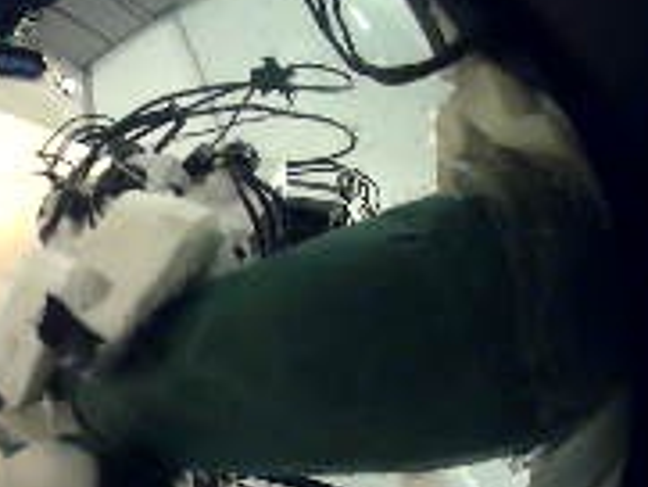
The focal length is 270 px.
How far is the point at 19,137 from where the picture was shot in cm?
31.8

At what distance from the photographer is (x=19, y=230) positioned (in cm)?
26.5

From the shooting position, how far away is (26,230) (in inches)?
11.05

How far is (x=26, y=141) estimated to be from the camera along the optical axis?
33.5 cm

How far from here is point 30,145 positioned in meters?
0.34
